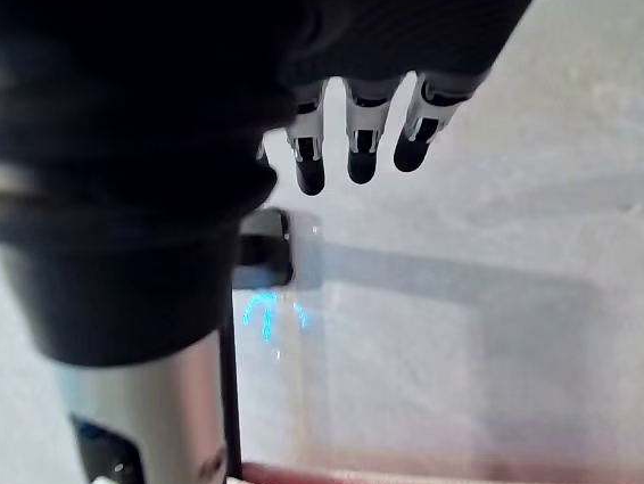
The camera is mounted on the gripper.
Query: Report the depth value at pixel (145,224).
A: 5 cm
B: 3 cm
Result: A: 5 cm
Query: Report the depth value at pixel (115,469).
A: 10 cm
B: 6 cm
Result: B: 6 cm
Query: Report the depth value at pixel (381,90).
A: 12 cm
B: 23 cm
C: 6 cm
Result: A: 12 cm
